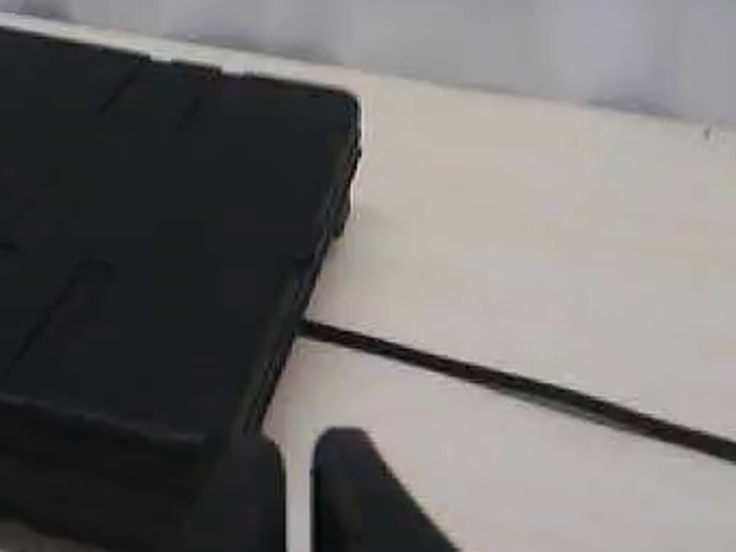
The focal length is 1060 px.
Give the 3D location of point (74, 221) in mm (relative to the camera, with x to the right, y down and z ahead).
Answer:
(-116, -21, 413)

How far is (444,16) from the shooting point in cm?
71.6

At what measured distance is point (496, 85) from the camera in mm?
736

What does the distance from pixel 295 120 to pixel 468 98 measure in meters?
0.240

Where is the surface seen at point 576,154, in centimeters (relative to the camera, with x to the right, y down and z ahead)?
(12.8, -7.5, 67.7)

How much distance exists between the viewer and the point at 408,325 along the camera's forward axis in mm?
482

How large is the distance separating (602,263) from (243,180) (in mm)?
204

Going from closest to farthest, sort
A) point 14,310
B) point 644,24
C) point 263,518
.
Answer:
1. point 263,518
2. point 14,310
3. point 644,24

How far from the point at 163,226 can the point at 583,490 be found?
0.623 ft

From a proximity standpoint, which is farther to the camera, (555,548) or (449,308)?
(449,308)

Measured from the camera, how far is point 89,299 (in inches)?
14.73

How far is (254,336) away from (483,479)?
105 mm

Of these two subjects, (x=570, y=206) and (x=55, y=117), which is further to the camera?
(x=570, y=206)

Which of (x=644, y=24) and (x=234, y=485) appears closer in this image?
(x=234, y=485)

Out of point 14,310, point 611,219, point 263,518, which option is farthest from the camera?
point 611,219

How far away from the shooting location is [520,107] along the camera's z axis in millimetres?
730

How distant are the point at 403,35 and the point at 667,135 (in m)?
0.185

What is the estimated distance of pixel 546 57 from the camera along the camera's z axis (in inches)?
28.40

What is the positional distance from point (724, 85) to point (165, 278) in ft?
1.509

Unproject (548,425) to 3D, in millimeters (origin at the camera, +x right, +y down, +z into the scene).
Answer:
(72, 60, 442)

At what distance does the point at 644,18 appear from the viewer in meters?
0.698

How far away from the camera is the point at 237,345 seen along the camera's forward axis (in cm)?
36.6

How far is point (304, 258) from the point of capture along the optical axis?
16.61 inches
